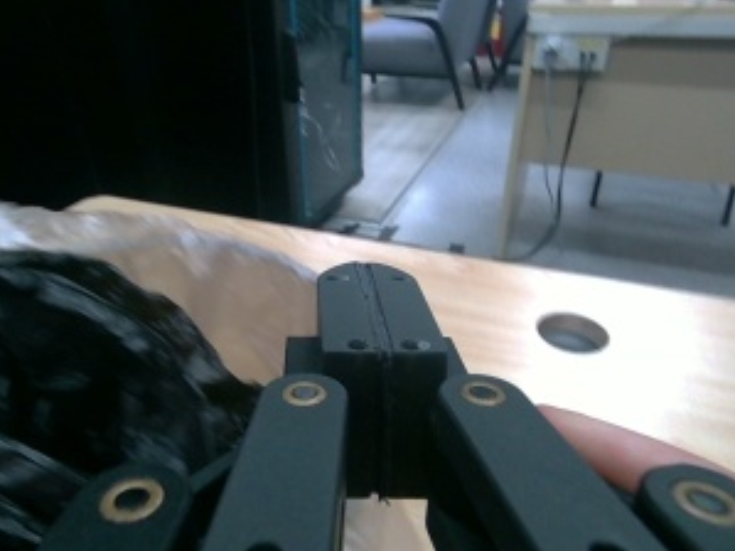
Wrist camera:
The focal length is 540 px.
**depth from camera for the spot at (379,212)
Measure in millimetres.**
2067 mm

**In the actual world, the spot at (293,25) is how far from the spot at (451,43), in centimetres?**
194.8 cm

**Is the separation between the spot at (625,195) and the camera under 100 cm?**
no

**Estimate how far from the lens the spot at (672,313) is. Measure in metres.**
0.434 m

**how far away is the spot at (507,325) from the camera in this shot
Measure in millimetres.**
419 mm

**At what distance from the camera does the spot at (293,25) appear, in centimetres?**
144.8 cm

